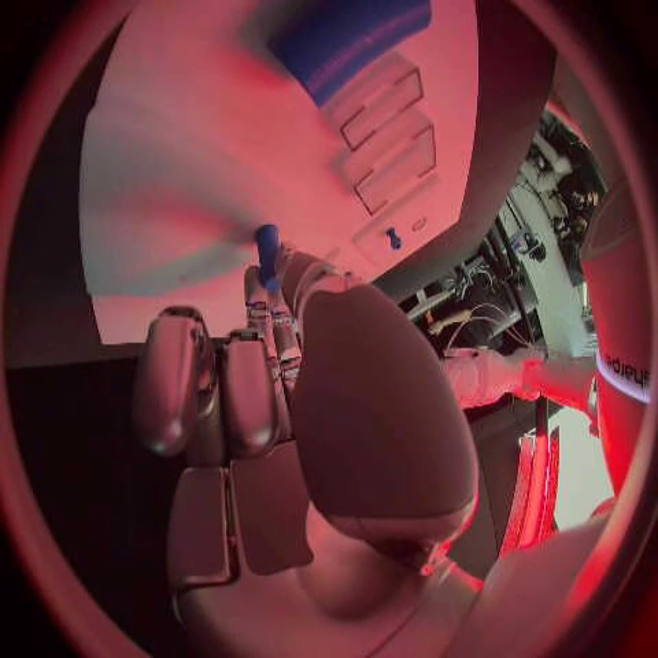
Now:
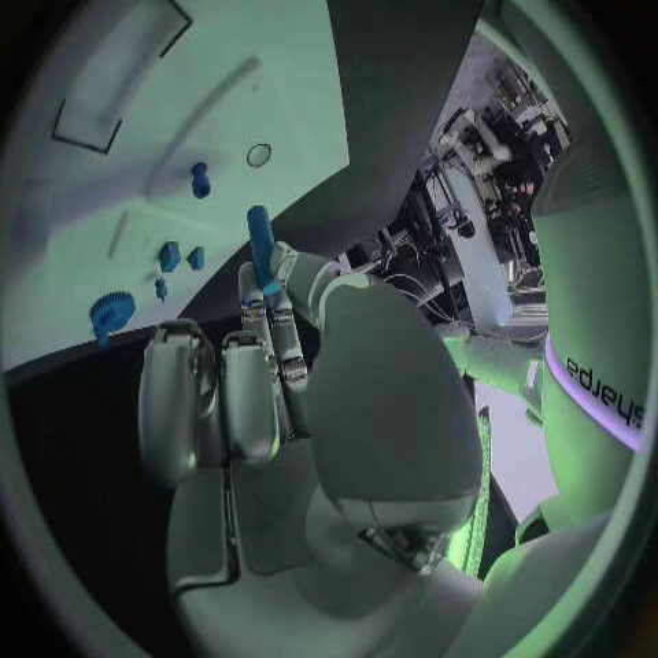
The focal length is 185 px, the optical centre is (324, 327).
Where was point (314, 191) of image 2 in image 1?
[432, 241]
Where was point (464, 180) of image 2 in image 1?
[529, 198]
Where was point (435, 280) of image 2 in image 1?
[510, 307]
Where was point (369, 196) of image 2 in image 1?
[462, 239]
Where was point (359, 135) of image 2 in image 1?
[467, 204]
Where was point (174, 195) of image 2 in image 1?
[369, 242]
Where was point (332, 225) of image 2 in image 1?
[432, 263]
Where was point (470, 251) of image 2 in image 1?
[543, 276]
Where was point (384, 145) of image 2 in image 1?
[479, 206]
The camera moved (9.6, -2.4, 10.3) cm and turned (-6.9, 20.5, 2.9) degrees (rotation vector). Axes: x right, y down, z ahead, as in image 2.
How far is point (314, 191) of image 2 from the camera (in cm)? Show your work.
Match in image 1: (432, 241)
Lens distortion: too large to triangulate
Depth by eye ~ 23.5 cm
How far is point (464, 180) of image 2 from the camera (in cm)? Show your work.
Match in image 1: (529, 198)
Lens distortion: too large to triangulate
Depth by eye ~ 192.3 cm
